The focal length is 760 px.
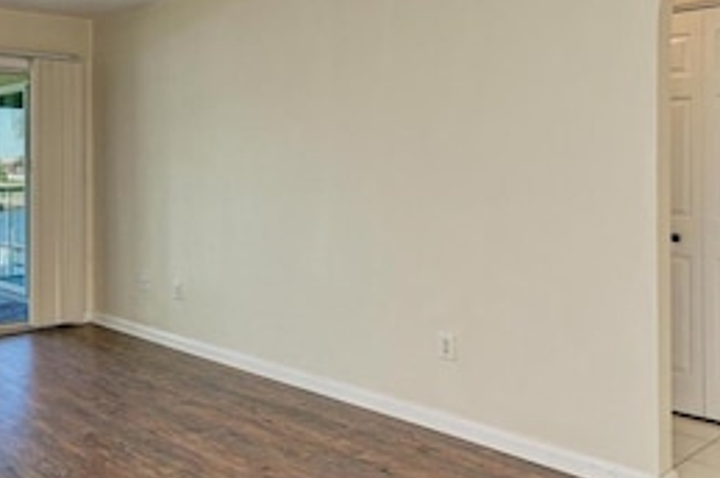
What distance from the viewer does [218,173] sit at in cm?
509

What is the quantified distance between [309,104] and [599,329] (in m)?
1.99

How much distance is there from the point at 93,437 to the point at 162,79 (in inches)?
111

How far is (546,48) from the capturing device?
3.54 meters

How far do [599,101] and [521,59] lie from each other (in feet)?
1.34

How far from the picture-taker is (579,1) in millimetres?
3413

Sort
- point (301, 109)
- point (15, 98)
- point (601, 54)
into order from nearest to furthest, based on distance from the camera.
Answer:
point (601, 54) → point (301, 109) → point (15, 98)

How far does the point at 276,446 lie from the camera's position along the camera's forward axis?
369cm

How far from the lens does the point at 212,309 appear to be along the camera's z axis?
5.19m

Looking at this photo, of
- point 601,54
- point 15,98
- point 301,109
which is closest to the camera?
point 601,54

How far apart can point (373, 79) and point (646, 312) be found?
68.7 inches

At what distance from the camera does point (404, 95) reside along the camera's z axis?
4038 millimetres

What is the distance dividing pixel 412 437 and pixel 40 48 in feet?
13.2

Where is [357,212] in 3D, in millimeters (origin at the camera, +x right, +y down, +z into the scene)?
(-51, -162, 4299)

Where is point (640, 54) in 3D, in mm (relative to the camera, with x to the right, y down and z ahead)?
(1094, -767, 3286)

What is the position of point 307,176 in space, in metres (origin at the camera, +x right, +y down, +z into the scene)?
(-0.35, -0.39, 4.54)

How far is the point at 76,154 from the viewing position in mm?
5881

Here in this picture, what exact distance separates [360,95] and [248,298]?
1.57m

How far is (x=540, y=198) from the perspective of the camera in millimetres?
3612

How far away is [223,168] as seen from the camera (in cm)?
505

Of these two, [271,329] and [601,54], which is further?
[271,329]

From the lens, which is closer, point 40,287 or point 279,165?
point 279,165

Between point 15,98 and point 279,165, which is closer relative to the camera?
point 279,165
